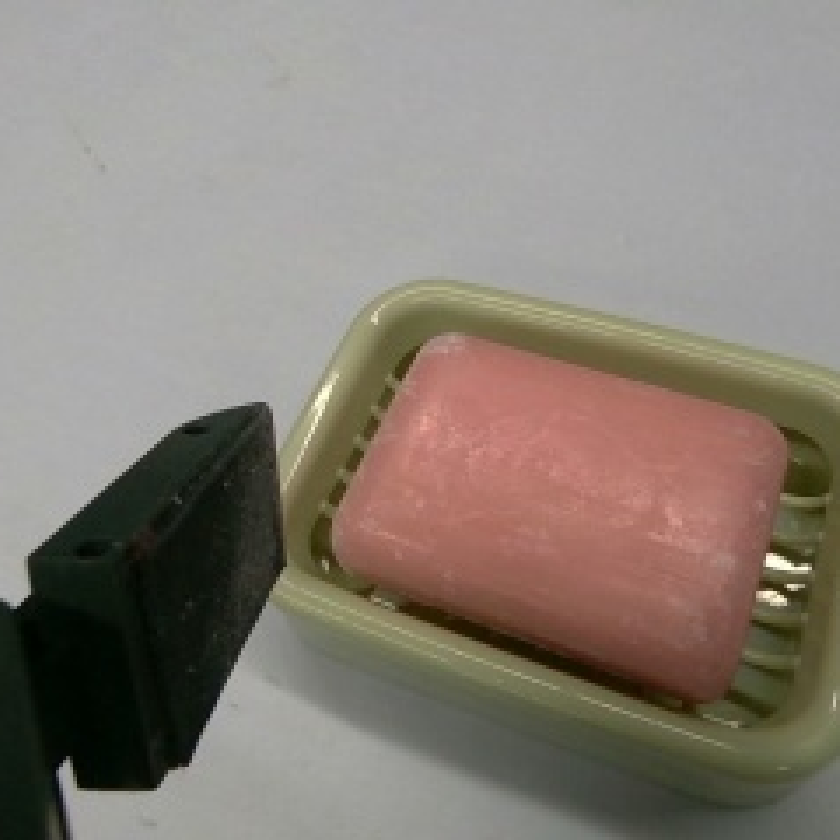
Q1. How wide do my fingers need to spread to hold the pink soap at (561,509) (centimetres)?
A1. 5.2

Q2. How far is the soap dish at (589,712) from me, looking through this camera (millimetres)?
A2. 130

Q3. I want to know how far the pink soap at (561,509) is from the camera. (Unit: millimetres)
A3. 137

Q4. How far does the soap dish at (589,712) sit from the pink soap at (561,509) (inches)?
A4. 1.4

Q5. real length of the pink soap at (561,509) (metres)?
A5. 0.074

